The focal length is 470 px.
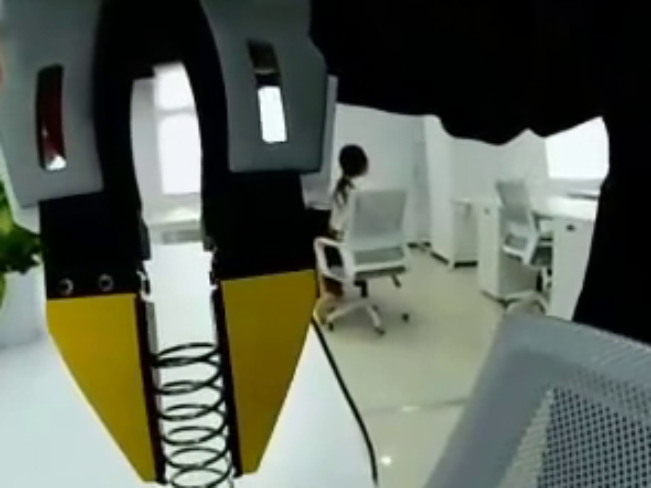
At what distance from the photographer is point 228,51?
0.101 meters

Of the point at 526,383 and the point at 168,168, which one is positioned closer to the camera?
the point at 526,383

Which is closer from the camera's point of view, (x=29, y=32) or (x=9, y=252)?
(x=29, y=32)

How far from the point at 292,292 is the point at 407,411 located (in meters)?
2.183

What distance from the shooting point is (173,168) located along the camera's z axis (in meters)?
5.225

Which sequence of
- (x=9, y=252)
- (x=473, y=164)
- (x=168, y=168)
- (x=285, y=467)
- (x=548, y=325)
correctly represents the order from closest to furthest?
(x=548, y=325)
(x=285, y=467)
(x=9, y=252)
(x=473, y=164)
(x=168, y=168)

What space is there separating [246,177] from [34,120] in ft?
0.165

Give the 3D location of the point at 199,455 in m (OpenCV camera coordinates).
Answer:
(-0.027, 0.048, 0.095)

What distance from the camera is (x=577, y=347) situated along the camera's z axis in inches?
8.43

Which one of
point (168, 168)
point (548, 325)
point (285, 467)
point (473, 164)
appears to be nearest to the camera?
point (548, 325)

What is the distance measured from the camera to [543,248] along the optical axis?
2918 mm

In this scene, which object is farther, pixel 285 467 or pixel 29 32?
pixel 285 467

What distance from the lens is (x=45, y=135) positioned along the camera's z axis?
3.52 inches

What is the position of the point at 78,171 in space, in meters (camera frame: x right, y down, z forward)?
(-0.052, -0.017, 0.089)

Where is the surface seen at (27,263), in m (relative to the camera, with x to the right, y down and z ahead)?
(-0.481, 0.026, 0.649)

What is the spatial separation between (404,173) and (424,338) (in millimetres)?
2741

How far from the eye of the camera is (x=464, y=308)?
3.659 meters

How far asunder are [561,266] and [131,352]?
9.169 ft

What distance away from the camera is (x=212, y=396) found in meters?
0.101

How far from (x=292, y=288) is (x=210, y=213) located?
0.024m

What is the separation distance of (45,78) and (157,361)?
7.1 centimetres

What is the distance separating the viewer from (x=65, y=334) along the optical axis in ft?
0.278

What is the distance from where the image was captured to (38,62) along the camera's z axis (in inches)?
3.47
